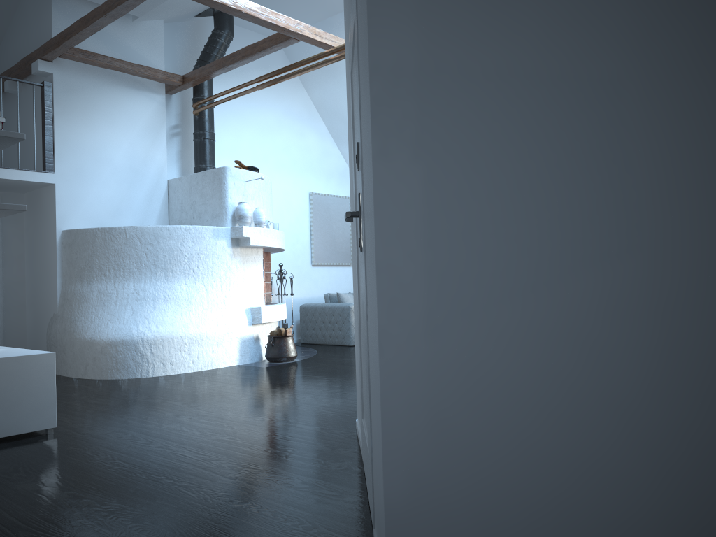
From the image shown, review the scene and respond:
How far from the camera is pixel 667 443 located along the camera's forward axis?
112 centimetres

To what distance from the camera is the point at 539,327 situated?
1.29 metres

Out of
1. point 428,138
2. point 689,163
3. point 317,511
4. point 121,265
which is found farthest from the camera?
point 121,265

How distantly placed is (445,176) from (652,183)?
46 centimetres

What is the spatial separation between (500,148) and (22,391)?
3.50 meters

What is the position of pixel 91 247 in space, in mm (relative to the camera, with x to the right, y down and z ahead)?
(-2908, -233, 6778)

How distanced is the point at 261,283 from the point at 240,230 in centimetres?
80

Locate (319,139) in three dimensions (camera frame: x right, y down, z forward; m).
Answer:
(-0.65, -2.15, 10.35)

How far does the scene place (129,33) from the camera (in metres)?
7.68

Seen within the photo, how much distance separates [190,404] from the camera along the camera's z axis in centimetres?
472

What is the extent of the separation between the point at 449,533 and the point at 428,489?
0.35 feet

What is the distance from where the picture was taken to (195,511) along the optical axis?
7.95ft

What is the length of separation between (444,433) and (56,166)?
22.1 feet

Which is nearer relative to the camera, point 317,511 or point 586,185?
point 586,185

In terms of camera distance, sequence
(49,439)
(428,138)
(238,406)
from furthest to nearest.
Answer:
(238,406)
(49,439)
(428,138)

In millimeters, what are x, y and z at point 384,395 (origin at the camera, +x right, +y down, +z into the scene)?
(68, 320, 1564)

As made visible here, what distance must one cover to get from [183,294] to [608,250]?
6.07 m

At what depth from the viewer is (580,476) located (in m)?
1.23

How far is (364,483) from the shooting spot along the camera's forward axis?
2.70 m

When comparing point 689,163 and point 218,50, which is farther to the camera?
point 218,50

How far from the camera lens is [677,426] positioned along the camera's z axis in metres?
1.11

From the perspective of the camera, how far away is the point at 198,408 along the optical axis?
14.9 feet

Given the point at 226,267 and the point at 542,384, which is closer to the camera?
the point at 542,384
